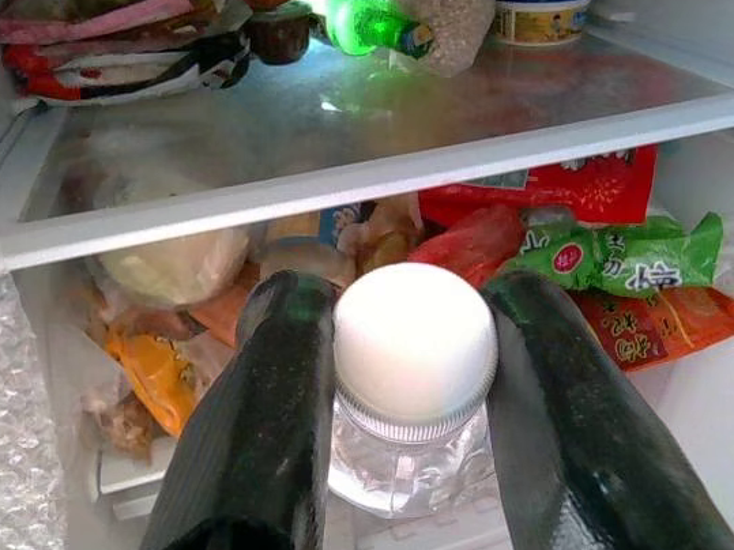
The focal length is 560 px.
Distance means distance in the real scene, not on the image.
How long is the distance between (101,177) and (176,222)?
0.134 metres

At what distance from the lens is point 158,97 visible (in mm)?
473

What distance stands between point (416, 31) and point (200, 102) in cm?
19.6

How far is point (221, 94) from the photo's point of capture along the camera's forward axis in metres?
0.493

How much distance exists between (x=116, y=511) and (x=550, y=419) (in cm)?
45.4

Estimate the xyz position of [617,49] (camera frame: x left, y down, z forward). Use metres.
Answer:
(-0.228, -0.205, 0.495)

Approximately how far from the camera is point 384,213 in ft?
1.514

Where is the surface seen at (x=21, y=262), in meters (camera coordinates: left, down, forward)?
(0.185, -0.007, 0.291)

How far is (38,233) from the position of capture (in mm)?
302

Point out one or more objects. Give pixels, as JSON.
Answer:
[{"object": "clear bottle", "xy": [414, 398]}, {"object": "glass shelf", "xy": [377, 151]}]

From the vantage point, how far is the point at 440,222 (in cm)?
46.3

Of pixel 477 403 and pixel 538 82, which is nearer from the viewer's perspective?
pixel 477 403

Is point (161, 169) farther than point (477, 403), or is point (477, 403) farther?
point (161, 169)

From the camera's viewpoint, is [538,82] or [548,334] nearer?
[548,334]

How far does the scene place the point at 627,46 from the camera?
0.494m

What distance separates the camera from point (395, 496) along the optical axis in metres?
0.110

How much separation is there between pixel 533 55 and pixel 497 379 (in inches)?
19.28

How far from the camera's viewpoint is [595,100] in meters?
0.413
